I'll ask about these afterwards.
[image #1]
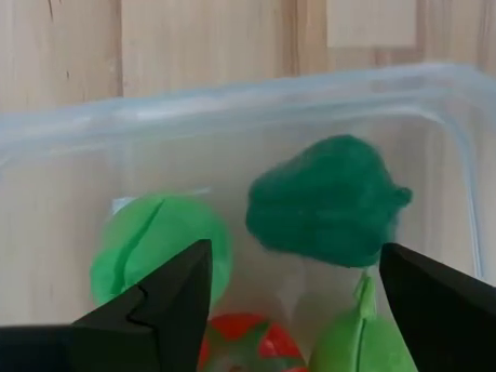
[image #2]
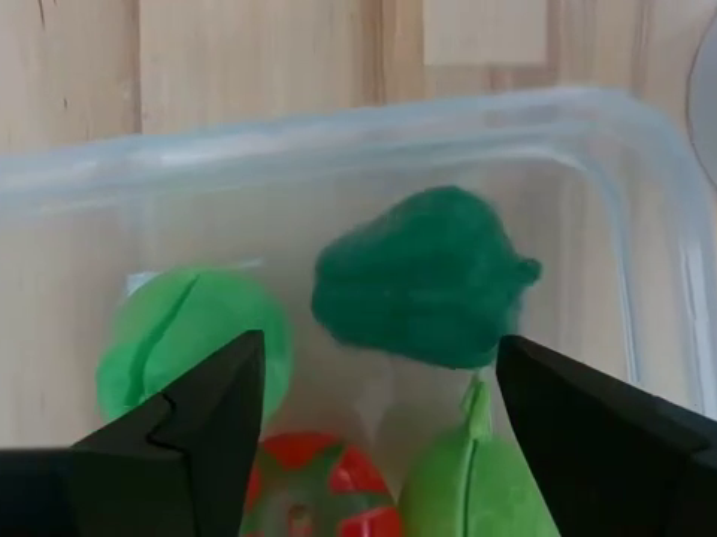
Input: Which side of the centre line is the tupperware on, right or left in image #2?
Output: Left.
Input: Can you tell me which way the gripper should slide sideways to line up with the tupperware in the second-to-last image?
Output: Left.
